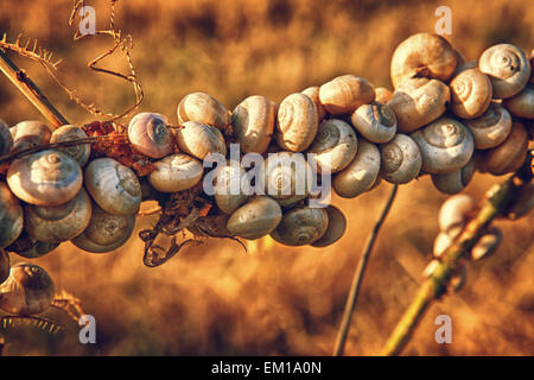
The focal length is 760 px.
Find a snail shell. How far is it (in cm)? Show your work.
Location: (45, 178)
Opposite edges: (7, 178), (81, 178)
Size in the image = 81 - 7 = 74 px
Real size: about 1.5 cm
Distance = focal length * real size / size in the image = 760 * 1.5 / 74 = 15.4 cm
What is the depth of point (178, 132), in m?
0.171
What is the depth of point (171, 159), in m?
0.169
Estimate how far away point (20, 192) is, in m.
0.154
